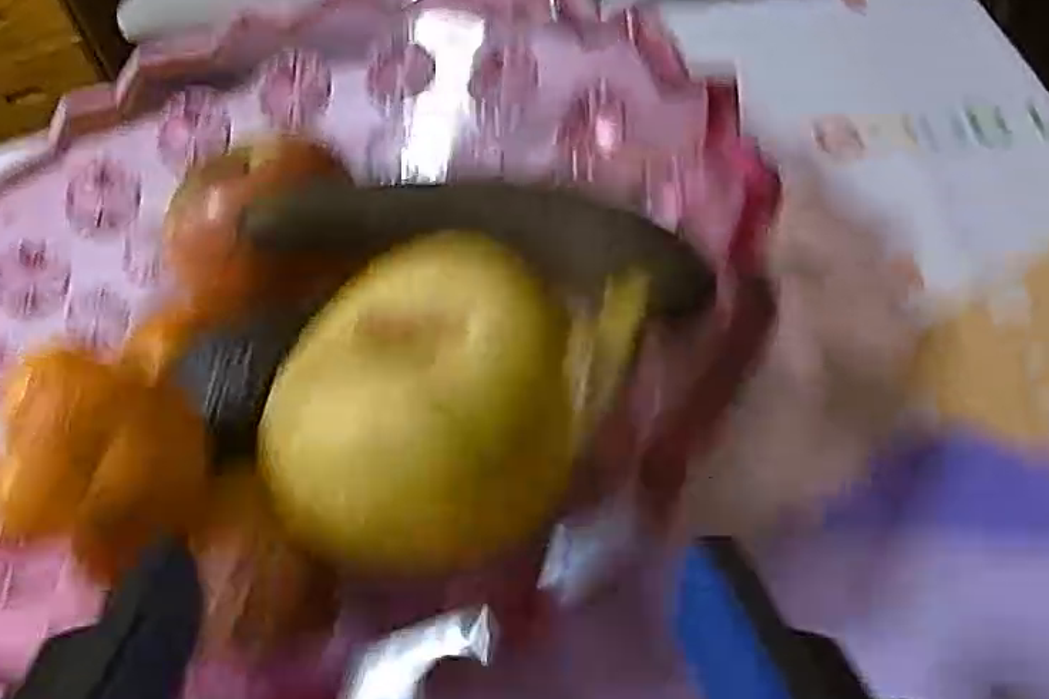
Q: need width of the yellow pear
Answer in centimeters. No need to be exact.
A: Roughly 6 cm.
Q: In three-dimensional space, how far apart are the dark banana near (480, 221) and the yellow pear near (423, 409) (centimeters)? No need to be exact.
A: Roughly 7 cm.
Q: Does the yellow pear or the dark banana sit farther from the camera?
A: The dark banana.
